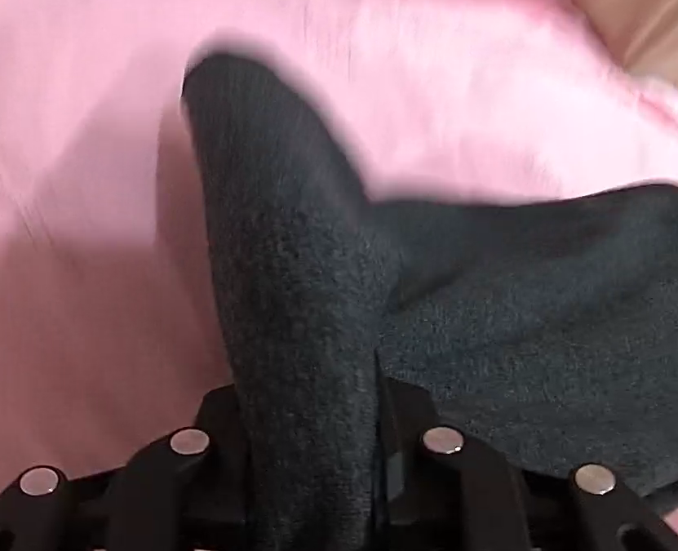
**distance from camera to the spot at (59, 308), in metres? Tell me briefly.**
Looks like 0.146 m.

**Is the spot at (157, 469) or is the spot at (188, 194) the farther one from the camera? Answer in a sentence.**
The spot at (188, 194) sits farther back.

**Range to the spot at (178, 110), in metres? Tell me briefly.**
0.211 m from the camera.

